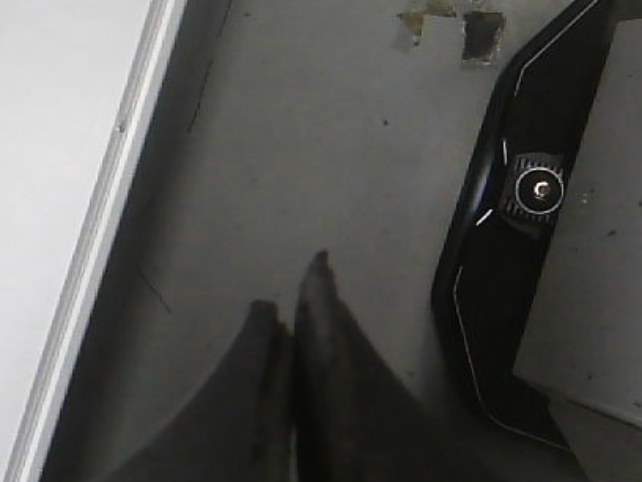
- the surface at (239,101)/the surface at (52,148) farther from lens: surface at (239,101)
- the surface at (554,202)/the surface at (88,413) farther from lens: surface at (88,413)
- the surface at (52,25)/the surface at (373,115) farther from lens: surface at (373,115)
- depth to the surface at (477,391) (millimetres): 881
